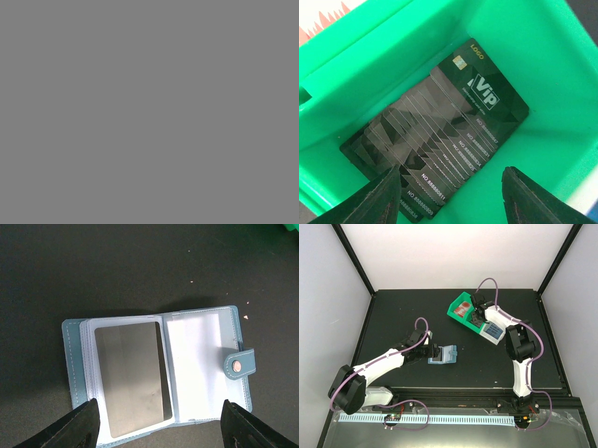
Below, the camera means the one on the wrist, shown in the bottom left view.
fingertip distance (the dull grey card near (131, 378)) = 3 inches
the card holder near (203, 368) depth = 7 inches
